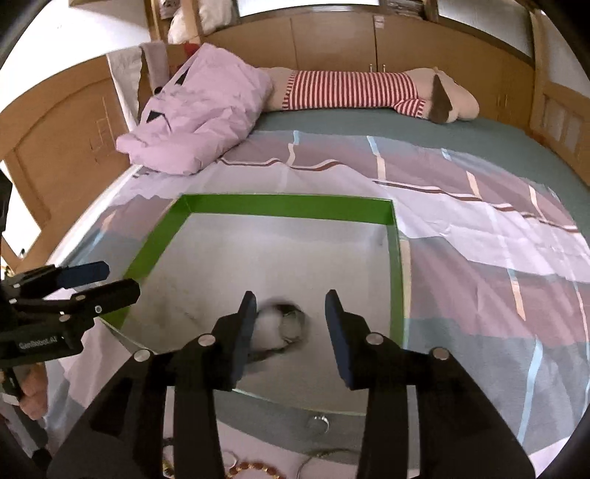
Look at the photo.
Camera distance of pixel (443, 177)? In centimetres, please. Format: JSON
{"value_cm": 36.2}
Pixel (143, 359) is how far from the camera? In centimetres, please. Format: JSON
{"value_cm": 6.1}
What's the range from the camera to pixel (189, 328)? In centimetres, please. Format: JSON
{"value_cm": 22.2}
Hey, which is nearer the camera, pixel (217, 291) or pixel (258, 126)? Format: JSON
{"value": "pixel (217, 291)"}
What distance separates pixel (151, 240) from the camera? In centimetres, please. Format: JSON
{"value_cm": 24.1}
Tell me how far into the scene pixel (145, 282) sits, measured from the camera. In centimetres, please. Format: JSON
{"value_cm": 23.4}
